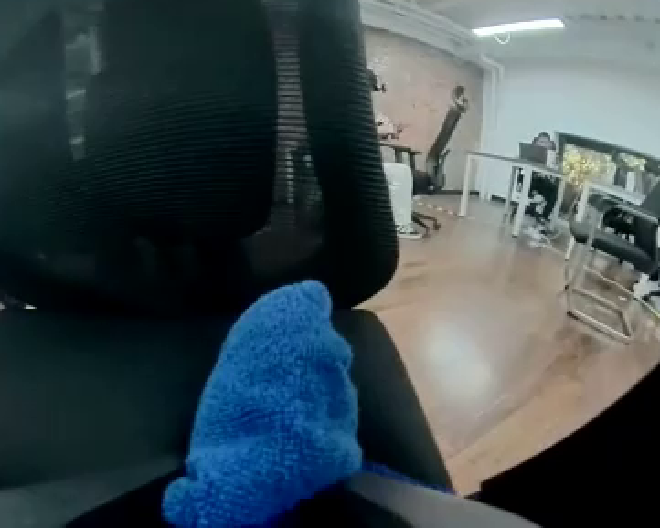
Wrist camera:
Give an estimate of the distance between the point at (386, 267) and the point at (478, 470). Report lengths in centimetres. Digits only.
77.0
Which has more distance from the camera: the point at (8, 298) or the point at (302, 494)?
point at (8, 298)
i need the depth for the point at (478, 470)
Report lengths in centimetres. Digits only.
64.0
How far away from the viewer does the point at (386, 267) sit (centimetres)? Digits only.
25.6
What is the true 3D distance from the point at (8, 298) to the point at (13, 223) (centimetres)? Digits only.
13.4
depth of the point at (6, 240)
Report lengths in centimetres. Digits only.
16.2
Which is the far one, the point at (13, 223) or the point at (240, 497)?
point at (13, 223)
